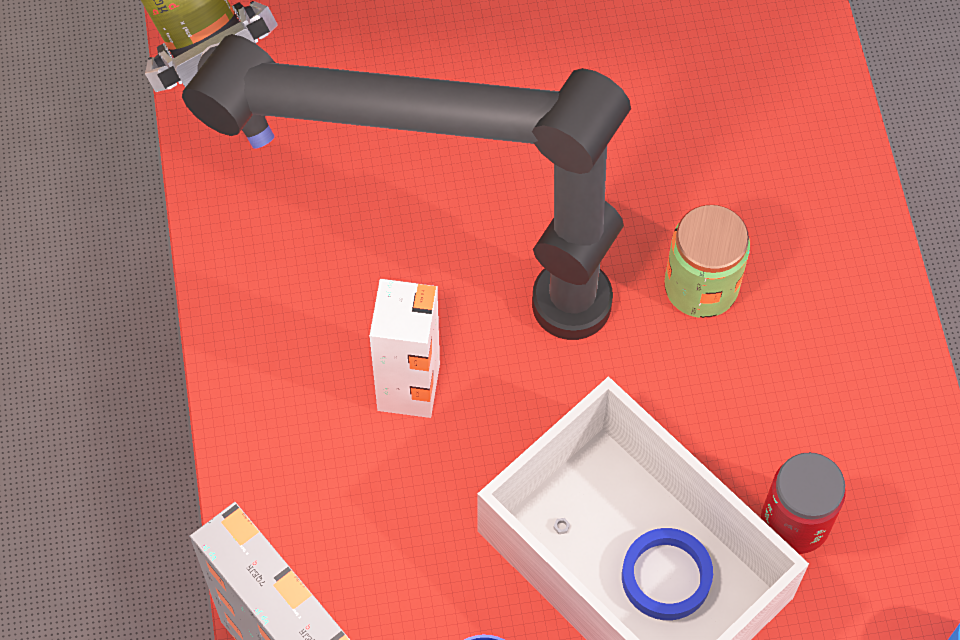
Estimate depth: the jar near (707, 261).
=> Around 2.34 meters.
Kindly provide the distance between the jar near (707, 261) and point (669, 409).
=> Around 0.19 meters.
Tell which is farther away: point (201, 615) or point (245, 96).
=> Point (201, 615).
